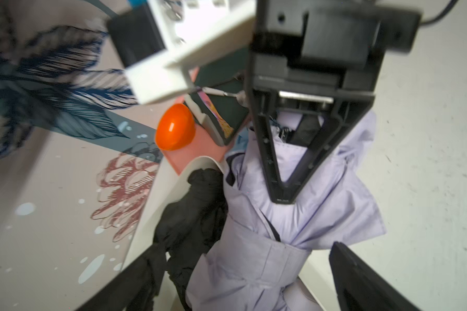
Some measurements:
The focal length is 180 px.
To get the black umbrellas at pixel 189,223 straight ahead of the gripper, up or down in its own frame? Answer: down
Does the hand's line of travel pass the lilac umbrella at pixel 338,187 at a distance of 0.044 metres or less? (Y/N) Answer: N
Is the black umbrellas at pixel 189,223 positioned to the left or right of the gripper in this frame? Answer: left
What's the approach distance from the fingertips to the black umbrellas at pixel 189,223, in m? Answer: 0.162
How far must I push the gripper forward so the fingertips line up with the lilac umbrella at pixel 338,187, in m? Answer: 0.031
